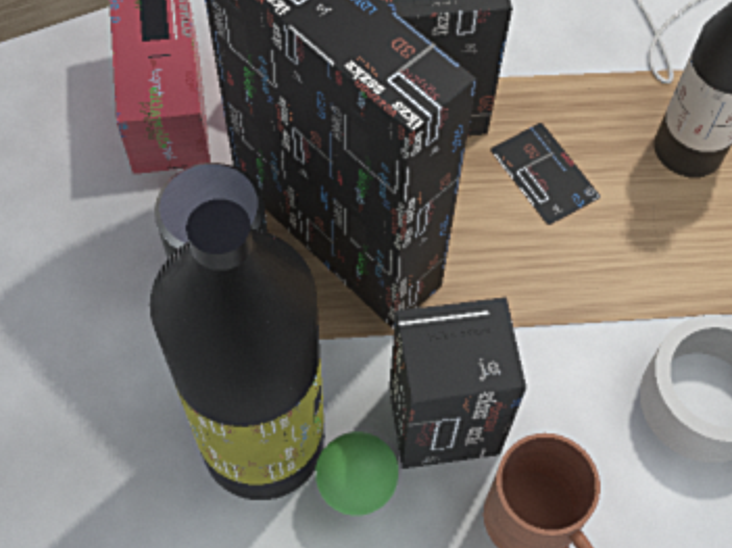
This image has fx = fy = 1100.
The z-distance from the camera to the ball located at (357, 474) is 728 mm.
Relative to the camera, the box located at (336, 111) sits at a depth of 655 mm.
Going straight from the box located at (336, 111) to the ball located at (357, 474) covers 240 mm.
The scene depth at point (491, 413) is 706 mm.
Of point (416, 359) and point (372, 286), the camera is closer to point (416, 359).
Point (455, 538) sits 765 mm from the camera.
Between point (328, 251) and point (405, 171), the one that lies farther from the camera is point (328, 251).
Measured from the camera, point (380, 378) is 819 mm away.
